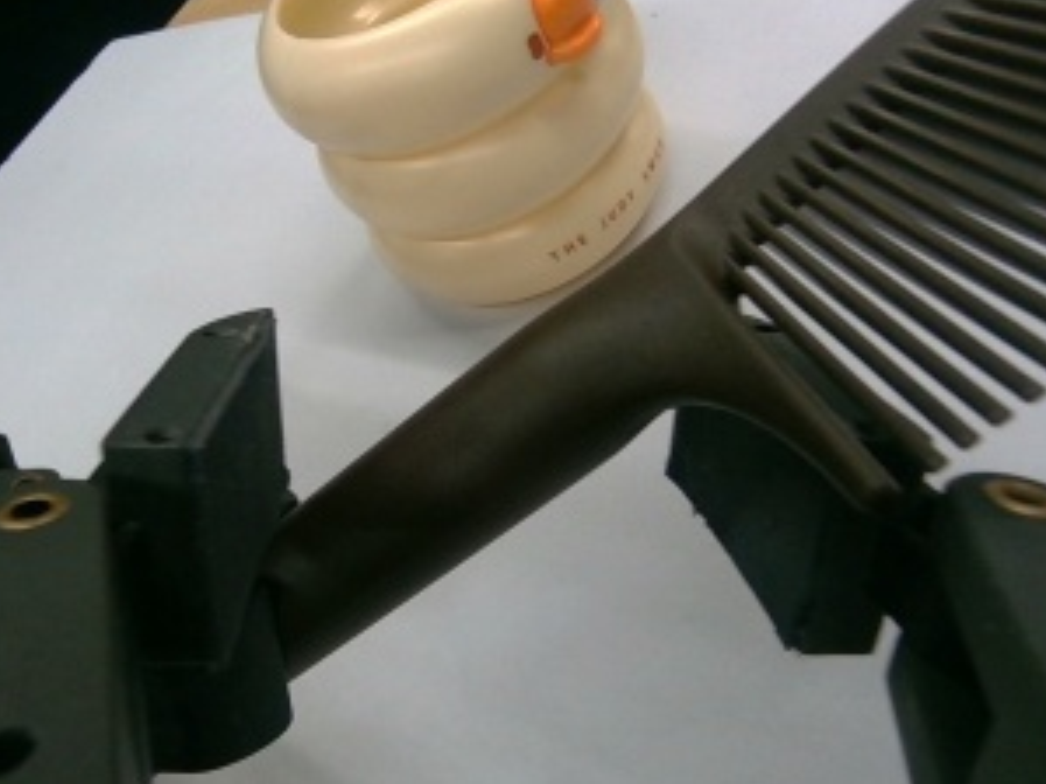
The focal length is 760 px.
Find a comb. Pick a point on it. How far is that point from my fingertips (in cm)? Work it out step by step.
Where the fingertips would meet: pixel (485, 425), depth ≈ 11.2 cm
Comb: pixel (928, 232), depth ≈ 6.9 cm
Ahead = object depth - fingertip depth = 6.9 - 11.2 = -4.3 cm
Right of the fingertips ≈ 3.7 cm
Down from the fingertips ≈ -2.0 cm
Straight-line distance = √(ahead² + right² + down²) = √((-4.3)² + 3.7² + (-2.0)²) = 6.0 cm
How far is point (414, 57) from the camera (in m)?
0.178
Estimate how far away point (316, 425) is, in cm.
25.7
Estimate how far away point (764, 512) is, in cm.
8.7
